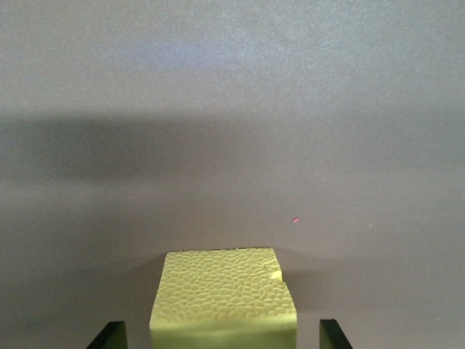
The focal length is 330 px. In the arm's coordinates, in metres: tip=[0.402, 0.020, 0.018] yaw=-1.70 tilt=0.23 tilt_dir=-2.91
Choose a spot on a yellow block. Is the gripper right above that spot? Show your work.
Yellow block: at (223, 324)
Going straight down, the gripper lands at: (223, 324)
Error right in the image ≈ -0.001 m
Error up in the image ≈ 0.027 m
Image right, in the arm's axes = (cos(yaw), sin(yaw)) = (cos(-1.70), sin(-1.70)) = (-0.129, -0.992)
Image up, in the arm's axes = (-sin(yaw), cos(yaw)) = (0.992, -0.129)
Move = error right × image right + error up × image up = -0.001 × (-0.129, -0.992) + 0.027 × (0.992, -0.129) = (0.027, -0.002) m
Target = tip + move = (0.402, 0.020) + (0.027, -0.002) = (0.429, 0.018) m
Length of the move = √(0.027² + (-0.002)²) = 0.027 m
Lined up (within 0.02 m)? 0.027 ≥ 0.02, so no
